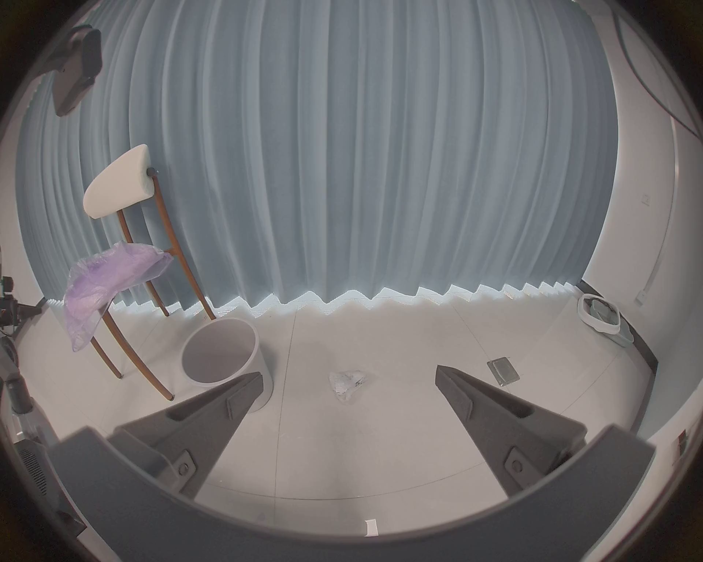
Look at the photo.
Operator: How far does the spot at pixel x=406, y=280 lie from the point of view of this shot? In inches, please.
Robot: Approximately 34.1in.
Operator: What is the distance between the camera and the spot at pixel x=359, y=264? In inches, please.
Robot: Approximately 33.4in.
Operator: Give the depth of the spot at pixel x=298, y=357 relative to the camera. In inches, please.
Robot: Approximately 25.6in.
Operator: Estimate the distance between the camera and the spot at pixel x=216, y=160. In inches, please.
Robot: Approximately 19.4in.
